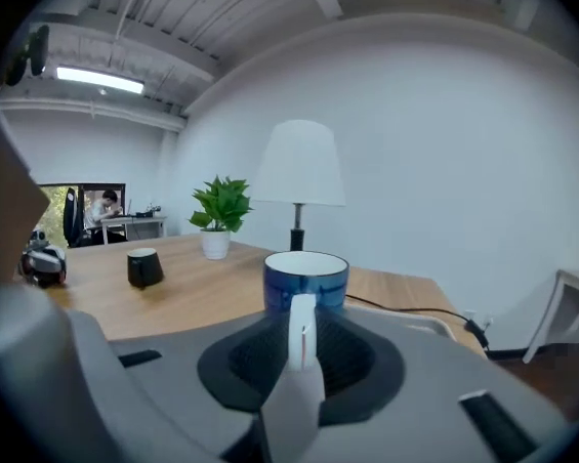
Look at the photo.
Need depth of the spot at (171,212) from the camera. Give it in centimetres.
225 cm
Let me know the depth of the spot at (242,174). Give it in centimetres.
128 cm
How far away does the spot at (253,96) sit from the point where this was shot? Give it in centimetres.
118 cm
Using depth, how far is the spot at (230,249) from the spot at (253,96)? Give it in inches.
57 in
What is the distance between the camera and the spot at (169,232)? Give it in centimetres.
232 cm
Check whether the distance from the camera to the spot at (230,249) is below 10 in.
no
